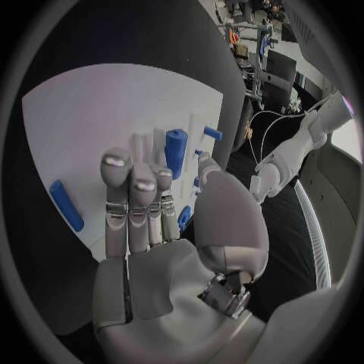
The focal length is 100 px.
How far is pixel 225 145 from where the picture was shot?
445 millimetres

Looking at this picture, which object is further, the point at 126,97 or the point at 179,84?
the point at 179,84

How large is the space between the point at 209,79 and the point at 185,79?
0.289ft

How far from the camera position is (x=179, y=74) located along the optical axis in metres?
0.122

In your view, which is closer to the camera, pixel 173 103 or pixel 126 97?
pixel 126 97

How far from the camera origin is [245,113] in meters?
1.065

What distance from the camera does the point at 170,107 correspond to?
0.446ft

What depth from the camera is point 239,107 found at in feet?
1.454

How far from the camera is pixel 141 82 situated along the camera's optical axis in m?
0.090

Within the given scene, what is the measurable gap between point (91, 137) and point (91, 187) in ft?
0.151

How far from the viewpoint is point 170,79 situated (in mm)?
115

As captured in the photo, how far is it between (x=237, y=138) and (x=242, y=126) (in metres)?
0.152

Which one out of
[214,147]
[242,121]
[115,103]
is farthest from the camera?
[242,121]

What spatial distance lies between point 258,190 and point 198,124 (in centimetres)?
26.1

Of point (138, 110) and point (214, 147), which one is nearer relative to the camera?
point (138, 110)

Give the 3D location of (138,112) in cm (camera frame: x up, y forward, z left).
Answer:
(6.5, 10.5, 4.7)

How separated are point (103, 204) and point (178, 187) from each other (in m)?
0.166

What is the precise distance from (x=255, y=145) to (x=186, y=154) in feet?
9.097

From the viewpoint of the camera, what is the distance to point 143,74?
0.087 m

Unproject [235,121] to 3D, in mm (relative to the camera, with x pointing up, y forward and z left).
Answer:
(258, 464, -305)

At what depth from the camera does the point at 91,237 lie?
0.355 feet

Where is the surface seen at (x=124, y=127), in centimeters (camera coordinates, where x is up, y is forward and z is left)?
(4.9, 10.0, 6.1)

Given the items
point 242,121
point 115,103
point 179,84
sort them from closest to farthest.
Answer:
point 115,103
point 179,84
point 242,121
